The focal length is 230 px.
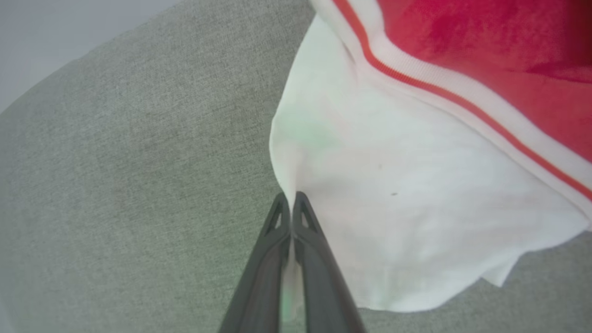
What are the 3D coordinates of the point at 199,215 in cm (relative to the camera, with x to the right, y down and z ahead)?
(-5.3, 2.2, 12.4)

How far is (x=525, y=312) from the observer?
4.11 inches

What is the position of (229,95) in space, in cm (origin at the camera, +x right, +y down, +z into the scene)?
(-3.6, -4.3, 12.1)

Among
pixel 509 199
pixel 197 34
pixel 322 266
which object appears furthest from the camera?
pixel 197 34

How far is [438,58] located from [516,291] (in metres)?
0.118

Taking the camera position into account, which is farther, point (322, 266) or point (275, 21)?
point (275, 21)

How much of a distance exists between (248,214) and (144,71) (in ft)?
0.339

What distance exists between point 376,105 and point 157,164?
0.123m

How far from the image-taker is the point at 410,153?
0.111m

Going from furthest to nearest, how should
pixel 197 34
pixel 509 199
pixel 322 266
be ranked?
pixel 197 34, pixel 509 199, pixel 322 266

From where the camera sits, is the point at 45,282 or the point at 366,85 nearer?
the point at 366,85

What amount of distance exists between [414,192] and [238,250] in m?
0.094

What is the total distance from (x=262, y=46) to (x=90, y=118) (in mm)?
115

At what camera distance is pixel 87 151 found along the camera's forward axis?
0.135m

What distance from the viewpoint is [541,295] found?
0.103m

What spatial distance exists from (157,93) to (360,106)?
0.113 metres

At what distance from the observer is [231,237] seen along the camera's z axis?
12.2 cm

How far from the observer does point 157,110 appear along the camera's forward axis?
0.418ft

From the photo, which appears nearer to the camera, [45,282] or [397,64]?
[397,64]

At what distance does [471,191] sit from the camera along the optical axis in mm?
105

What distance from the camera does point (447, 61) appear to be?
0.103 meters

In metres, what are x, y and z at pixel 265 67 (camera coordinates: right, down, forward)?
(-0.016, -0.057, 0.118)

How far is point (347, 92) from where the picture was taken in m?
0.113
